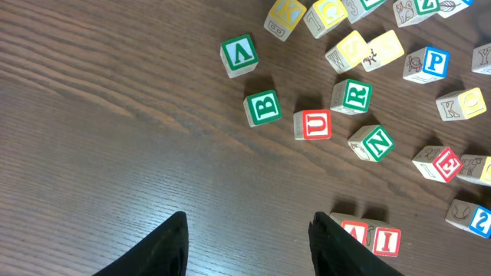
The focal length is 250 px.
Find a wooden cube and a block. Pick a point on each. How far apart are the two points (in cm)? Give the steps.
Wooden cube: at (348, 53), depth ≈ 26.0 cm
Block: at (426, 62), depth ≈ 27.3 cm
Difference across the image ≈ 9.3 cm
Depth difference = 27.3 − 26.0 = 1.3 cm
Distance = √(difference across the image² + depth difference²) = √(9.3² + 1.3²) = 9.4 cm
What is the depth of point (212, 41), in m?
0.272
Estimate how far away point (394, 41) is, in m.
0.265
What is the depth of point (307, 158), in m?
0.285
